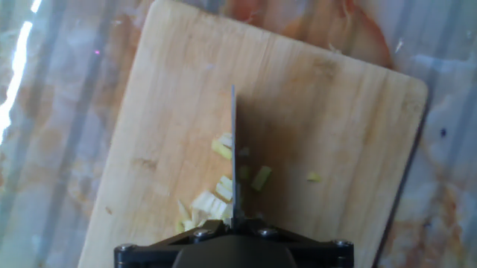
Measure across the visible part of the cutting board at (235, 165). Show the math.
True span ≈ 23.4 cm
Edge pixels: (115, 130), (389, 211)
Apparent span = √((389 - 115)² + (211 - 130)²) = 286 px
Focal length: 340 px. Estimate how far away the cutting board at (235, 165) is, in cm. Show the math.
Depth = focal length × true span / apparent span = 340 × 23.4 / 286 = 27.8 cm
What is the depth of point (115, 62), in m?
0.284
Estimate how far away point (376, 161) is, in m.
0.279
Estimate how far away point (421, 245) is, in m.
0.303
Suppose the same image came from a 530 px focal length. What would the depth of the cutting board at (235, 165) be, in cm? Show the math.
Depth = focal length × true span / apparent span = 530 × 23.4 / 286 = 43.4 cm
